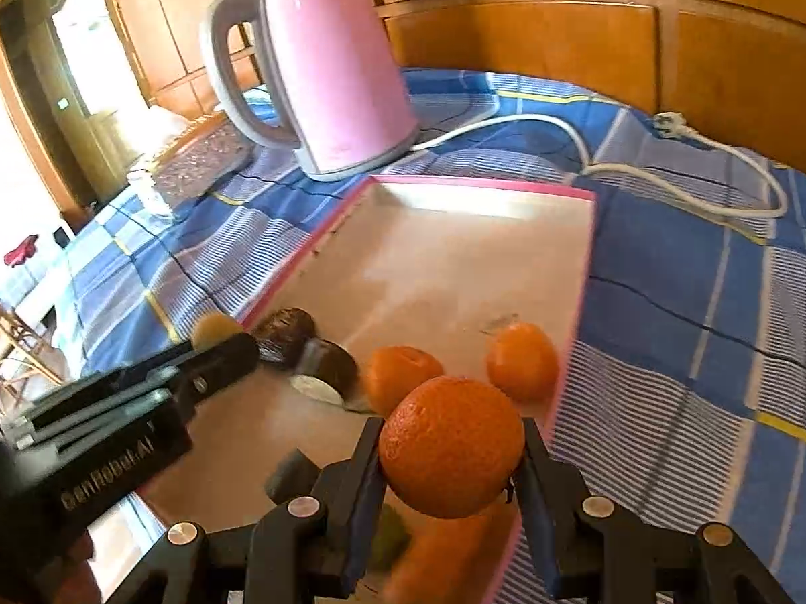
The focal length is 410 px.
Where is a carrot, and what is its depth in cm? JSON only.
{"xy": [430, 583], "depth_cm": 12.8}
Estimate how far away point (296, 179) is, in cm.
44.3
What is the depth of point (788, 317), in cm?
20.5
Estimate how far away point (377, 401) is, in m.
0.194
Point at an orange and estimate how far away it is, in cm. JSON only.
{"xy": [452, 444], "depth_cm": 9.3}
